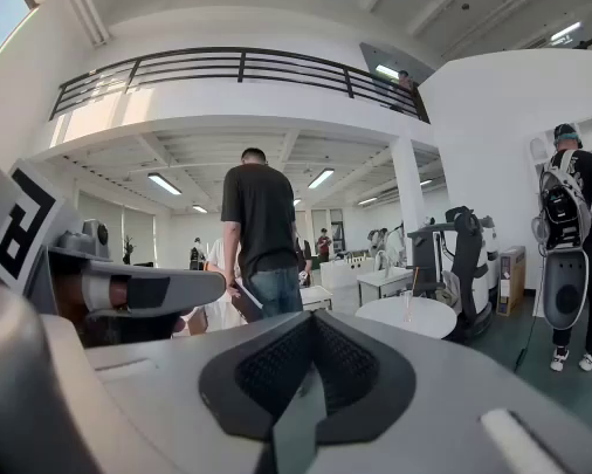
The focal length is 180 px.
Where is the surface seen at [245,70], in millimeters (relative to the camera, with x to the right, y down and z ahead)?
(-704, -2092, 1697)

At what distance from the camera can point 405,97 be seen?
238.5 centimetres

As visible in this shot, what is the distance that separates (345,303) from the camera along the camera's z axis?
11.001ft

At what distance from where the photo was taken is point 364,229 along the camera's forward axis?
18.864 feet

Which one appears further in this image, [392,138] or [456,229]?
[392,138]

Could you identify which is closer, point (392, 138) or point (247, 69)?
point (247, 69)

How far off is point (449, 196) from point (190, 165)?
4.208m

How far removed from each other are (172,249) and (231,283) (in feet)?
18.247

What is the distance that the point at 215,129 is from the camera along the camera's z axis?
6.648 feet

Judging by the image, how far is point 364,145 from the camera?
2758 millimetres

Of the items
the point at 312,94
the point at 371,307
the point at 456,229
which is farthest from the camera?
the point at 312,94

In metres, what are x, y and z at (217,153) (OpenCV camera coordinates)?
(-1.348, -1.370, 2.690)

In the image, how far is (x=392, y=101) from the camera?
2.359 m

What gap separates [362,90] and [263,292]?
310.4 cm

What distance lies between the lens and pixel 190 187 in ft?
13.264

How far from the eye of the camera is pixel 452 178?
2100 mm

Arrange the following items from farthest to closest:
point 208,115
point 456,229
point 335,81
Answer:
point 335,81 > point 208,115 > point 456,229

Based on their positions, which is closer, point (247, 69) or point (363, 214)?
point (247, 69)

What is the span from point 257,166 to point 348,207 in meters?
5.023

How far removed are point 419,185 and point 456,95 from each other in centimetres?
175.8

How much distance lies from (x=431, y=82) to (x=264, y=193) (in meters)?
3.704

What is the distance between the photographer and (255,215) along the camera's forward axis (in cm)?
103.0

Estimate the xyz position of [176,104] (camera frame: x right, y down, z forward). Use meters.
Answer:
(-1.237, -1.289, 1.338)
